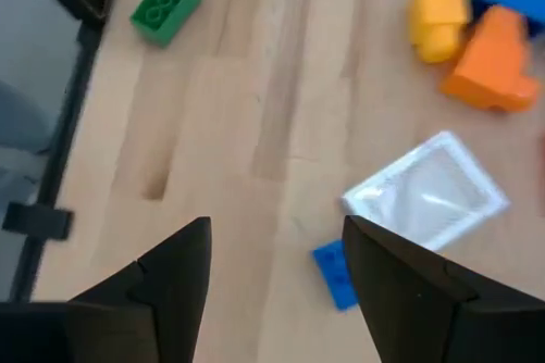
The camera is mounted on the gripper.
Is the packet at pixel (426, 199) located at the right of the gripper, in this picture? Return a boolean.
true
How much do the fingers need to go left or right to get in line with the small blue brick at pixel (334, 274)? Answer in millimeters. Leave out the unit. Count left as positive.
-53
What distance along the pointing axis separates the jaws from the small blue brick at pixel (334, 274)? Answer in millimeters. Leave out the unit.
105
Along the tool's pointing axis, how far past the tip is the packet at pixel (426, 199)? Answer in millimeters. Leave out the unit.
128
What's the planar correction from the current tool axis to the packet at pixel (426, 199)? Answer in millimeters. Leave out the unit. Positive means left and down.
(-120, 51)
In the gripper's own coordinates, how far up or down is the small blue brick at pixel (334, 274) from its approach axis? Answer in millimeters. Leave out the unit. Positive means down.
97
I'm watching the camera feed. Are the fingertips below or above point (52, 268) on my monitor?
above
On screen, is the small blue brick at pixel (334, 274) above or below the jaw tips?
below
